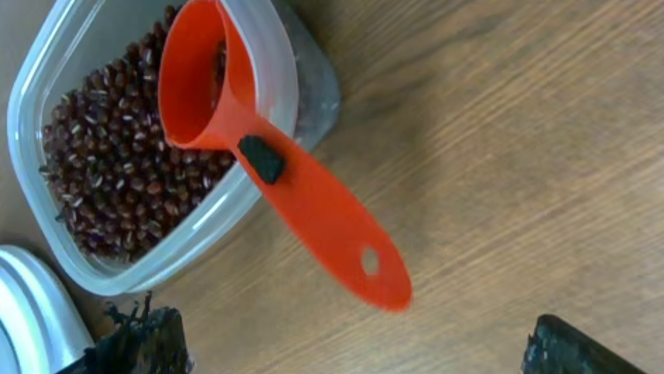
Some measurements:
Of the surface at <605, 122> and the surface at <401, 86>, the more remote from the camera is the surface at <401, 86>.
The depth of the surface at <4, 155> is 0.395 m.
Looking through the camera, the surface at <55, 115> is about 0.233 m away.
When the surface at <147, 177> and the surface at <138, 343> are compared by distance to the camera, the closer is the surface at <138, 343>.
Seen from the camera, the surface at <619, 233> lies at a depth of 0.164 m.
